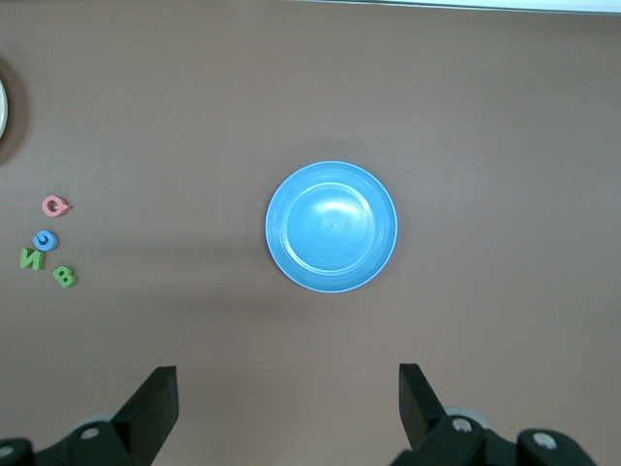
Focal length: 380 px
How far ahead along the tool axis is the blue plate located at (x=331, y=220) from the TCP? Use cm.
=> Roughly 42.1 cm
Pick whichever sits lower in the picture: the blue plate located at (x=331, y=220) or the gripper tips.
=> The gripper tips
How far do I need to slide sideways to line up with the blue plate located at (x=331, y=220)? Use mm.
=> Right: 43 mm
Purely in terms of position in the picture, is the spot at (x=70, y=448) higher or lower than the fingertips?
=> Lower
